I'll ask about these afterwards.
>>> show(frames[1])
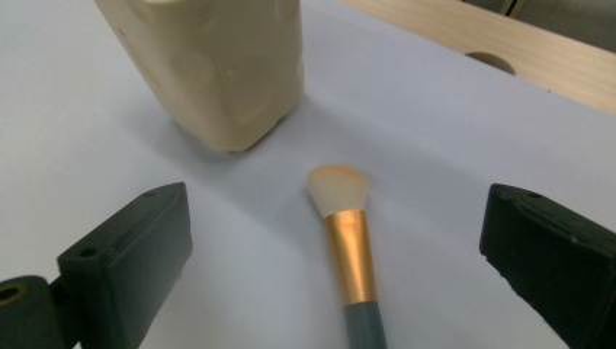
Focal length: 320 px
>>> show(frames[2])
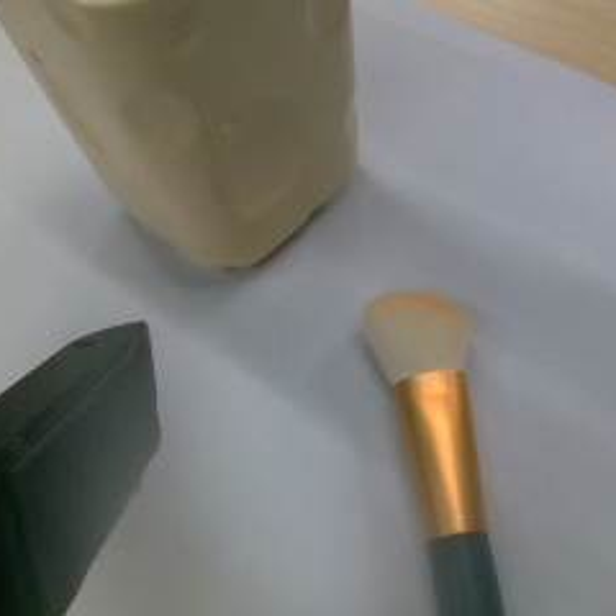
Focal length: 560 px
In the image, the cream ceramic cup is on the left.
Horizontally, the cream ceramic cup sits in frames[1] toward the left.
